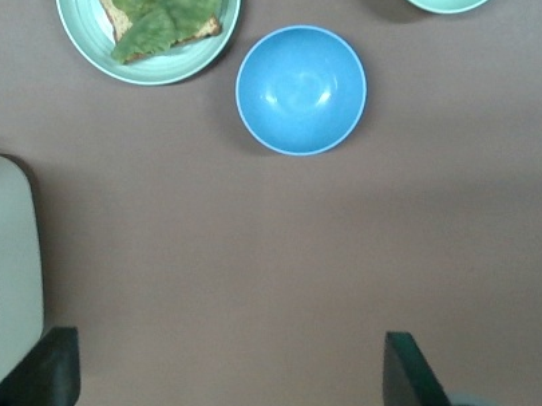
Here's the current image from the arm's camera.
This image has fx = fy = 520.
Query: check: width of the blue bowl located at (301,90) < 200 millimetres?
Result: Yes.
